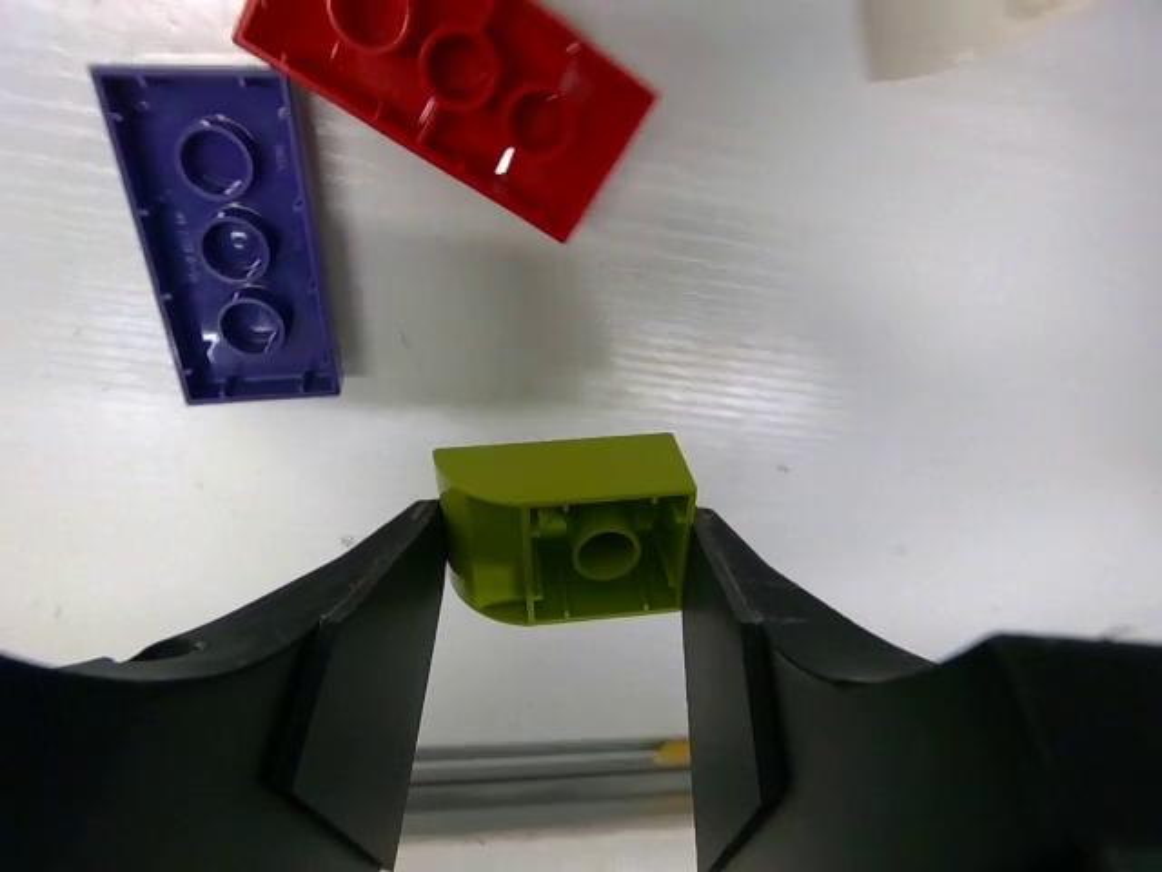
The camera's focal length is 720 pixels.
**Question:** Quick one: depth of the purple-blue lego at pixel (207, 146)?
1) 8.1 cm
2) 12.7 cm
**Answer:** 2

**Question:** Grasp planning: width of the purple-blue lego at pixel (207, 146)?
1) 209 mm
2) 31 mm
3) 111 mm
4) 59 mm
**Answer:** 2

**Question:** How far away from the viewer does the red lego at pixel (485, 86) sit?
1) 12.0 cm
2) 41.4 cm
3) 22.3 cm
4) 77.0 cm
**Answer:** 1

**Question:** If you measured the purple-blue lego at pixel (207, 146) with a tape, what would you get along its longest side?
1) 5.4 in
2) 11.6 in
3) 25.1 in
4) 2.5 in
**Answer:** 4

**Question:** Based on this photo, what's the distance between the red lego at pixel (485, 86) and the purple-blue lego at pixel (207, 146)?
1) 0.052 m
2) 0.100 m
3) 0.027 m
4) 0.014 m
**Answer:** 1

